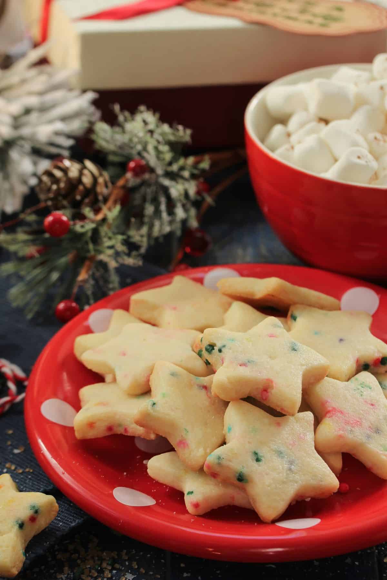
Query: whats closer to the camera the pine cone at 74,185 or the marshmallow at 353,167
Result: marshmallow
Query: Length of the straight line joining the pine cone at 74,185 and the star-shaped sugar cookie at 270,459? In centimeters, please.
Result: 25.2
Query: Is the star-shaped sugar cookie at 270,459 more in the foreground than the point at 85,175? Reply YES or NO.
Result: YES.
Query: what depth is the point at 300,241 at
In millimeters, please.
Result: 531
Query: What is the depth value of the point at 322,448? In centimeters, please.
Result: 41.0
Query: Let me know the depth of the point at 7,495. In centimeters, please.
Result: 41.3
